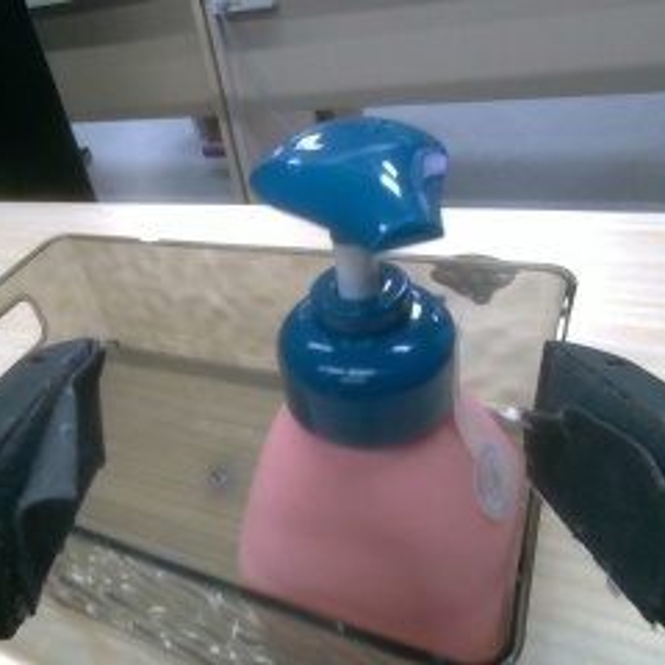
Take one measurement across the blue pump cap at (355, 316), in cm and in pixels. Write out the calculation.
Real span ~ 6.1 cm
Endpoints: (346, 120), (362, 443)
Apparent span = sqrt((362 - 346)**2 + (443 - 120)**2) = 323 px
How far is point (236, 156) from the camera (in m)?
1.780
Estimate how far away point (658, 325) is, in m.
0.294
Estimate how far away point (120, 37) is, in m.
1.717
